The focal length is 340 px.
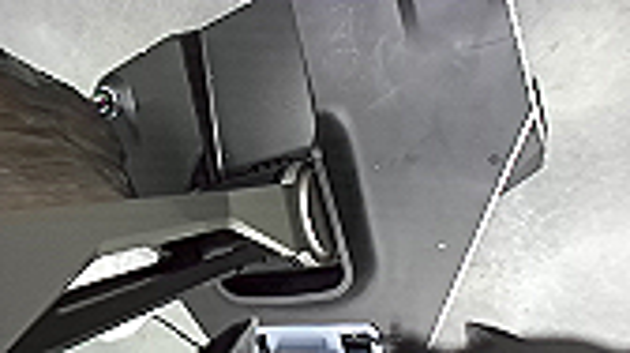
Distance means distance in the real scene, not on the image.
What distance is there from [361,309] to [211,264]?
205 millimetres

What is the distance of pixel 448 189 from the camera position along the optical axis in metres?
0.37

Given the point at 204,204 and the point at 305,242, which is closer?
the point at 204,204

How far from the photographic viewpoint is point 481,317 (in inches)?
27.00

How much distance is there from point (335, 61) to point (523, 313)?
0.61 metres

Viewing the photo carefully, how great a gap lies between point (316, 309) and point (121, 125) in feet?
1.44

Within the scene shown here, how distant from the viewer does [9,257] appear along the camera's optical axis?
0.462 feet

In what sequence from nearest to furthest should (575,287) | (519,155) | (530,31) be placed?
1. (519,155)
2. (530,31)
3. (575,287)

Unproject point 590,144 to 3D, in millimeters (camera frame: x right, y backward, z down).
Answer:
(459, -565, -54)

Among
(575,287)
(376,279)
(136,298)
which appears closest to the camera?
(136,298)

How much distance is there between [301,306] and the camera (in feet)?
1.41

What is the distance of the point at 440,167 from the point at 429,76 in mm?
99

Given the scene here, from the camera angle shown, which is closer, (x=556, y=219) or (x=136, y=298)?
(x=136, y=298)

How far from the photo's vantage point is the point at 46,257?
155 millimetres

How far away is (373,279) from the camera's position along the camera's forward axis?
1.315 ft

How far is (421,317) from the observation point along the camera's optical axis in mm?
385

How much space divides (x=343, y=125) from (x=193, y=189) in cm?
24.8

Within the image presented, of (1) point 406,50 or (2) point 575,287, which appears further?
(2) point 575,287

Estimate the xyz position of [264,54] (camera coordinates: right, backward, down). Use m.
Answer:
(-0.075, -0.496, -0.179)

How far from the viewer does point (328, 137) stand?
0.41m

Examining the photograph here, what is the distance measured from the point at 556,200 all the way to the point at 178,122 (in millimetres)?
656

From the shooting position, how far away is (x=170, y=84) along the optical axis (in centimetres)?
52.3

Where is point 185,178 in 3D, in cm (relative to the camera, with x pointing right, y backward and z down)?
(-20.1, -52.4, 0.3)
